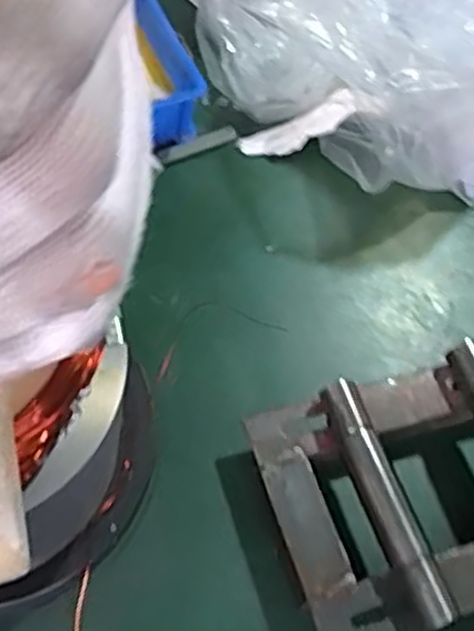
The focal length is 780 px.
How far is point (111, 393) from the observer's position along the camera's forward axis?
345 millimetres

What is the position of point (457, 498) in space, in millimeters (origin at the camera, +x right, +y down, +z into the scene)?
(134, 111, 498)

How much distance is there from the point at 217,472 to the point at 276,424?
4.8cm

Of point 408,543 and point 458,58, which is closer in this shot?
point 408,543

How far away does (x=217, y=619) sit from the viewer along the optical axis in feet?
1.447

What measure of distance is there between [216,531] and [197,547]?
1.4 centimetres

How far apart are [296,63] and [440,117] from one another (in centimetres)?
11.8

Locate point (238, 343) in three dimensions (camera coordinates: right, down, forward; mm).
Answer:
(0, 18, 527)

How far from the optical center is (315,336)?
0.539m

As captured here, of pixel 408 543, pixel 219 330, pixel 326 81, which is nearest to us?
pixel 408 543

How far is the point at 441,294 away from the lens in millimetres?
566

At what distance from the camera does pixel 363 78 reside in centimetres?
58.7

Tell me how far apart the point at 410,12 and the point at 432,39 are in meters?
0.025

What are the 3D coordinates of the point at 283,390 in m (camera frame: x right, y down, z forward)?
(0.029, 0.048, 0.515)

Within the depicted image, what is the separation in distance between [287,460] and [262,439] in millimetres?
19

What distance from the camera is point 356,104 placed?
0.591m

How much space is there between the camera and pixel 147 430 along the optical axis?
18.72 inches

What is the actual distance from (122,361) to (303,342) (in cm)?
20.7

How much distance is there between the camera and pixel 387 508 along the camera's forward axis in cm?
43.7

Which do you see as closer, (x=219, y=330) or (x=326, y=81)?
(x=219, y=330)

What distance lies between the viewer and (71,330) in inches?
5.09

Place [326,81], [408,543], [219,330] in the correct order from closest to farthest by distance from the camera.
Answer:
[408,543], [219,330], [326,81]

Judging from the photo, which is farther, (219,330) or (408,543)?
(219,330)
